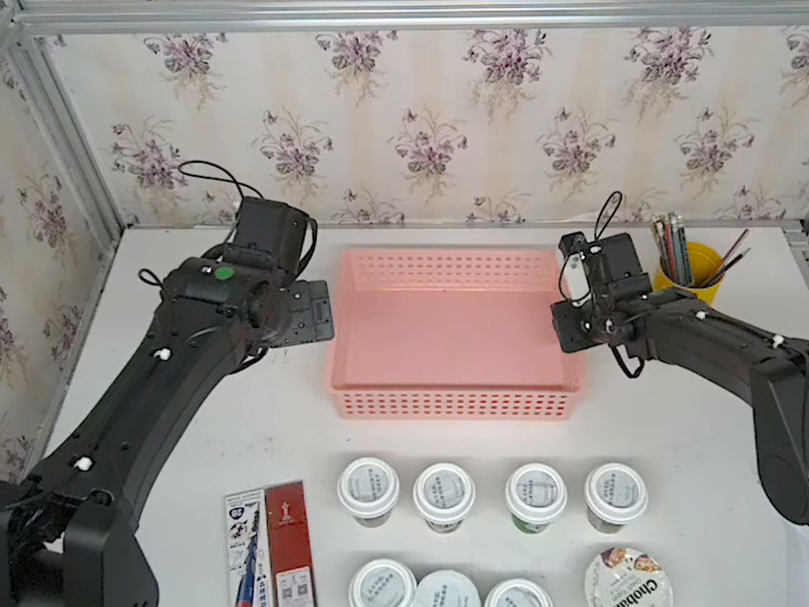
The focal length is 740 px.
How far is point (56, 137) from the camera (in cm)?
108.1
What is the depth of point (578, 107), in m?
1.117
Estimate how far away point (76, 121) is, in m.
1.090
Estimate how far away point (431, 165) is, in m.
1.186
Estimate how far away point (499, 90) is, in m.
1.093
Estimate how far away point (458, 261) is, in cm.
111.1
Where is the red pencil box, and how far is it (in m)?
(293, 567), 0.860 m
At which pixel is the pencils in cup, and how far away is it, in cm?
(663, 228), 99.4 cm
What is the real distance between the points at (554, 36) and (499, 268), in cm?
34.1
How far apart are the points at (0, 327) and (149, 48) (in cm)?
42.3
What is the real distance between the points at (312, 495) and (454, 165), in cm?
55.9
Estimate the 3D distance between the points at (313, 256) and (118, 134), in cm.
58.4
